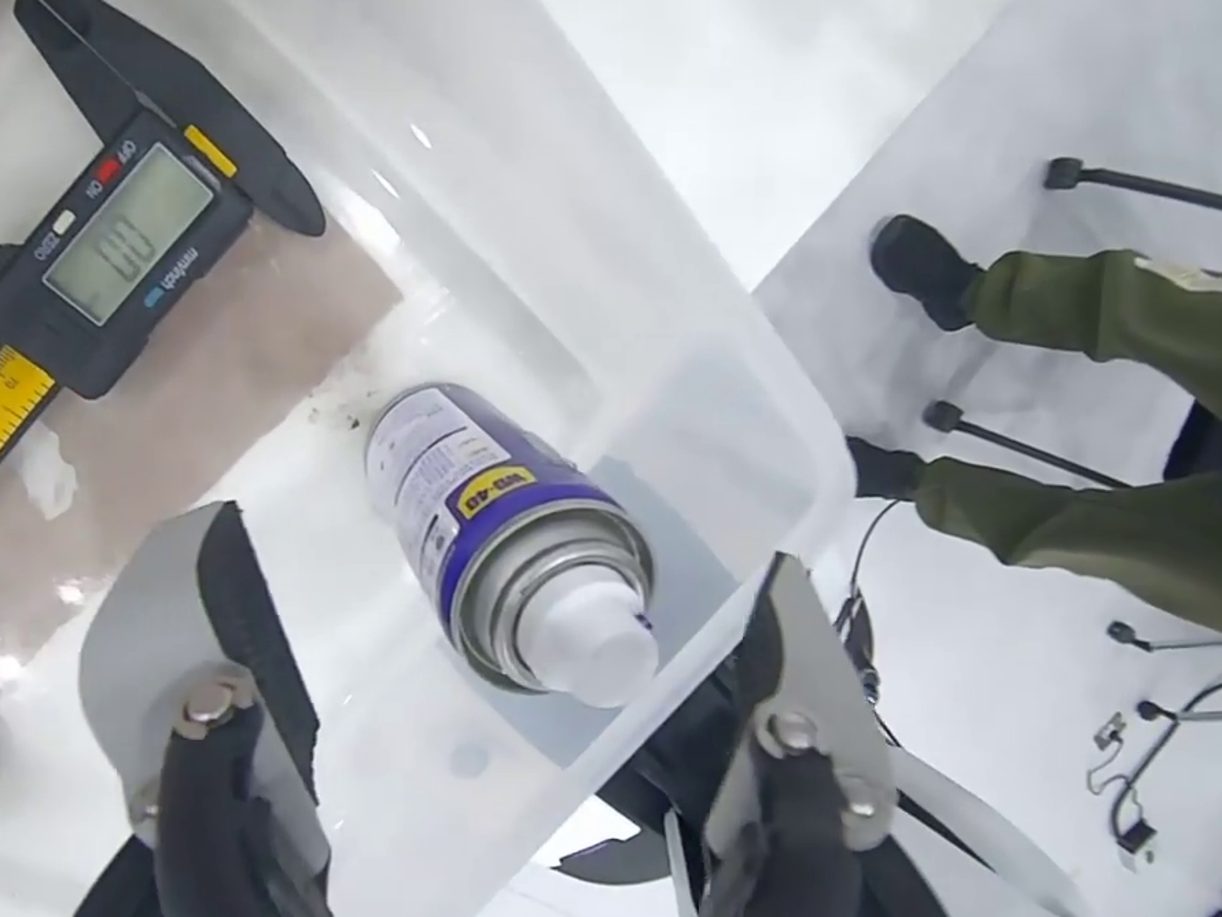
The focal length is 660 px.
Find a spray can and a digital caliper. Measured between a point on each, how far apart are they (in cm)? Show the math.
Spray can: pixel (532, 566), depth ≈ 11.6 cm
Digital caliper: pixel (74, 299), depth ≈ 14.2 cm
Difference in the image plane ≈ 11.8 cm
Depth difference = 14.2 - 11.6 = 2.6 cm
Total distance = √(difference in the image plane² + depth difference²) = √(11.8² + 2.6²) = 12.1 cm
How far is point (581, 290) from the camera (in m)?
0.200
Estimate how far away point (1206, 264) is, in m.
1.351
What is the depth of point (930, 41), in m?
0.203
